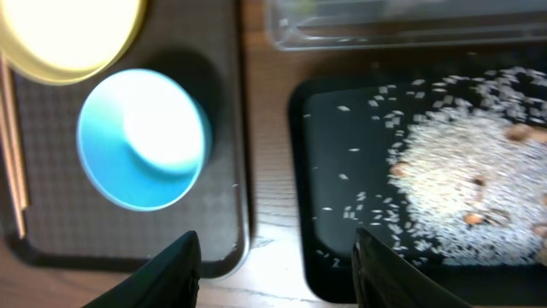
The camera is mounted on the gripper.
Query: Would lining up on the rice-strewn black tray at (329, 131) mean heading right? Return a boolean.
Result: true
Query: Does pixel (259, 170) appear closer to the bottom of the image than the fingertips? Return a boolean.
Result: False.
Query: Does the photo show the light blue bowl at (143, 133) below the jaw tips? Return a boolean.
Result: False.
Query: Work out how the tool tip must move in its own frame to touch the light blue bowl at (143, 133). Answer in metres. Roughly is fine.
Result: Go 0.13 metres left, 0.03 metres down and 0.19 metres forward.
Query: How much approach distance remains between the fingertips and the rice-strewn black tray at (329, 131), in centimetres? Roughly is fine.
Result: About 16 centimetres.
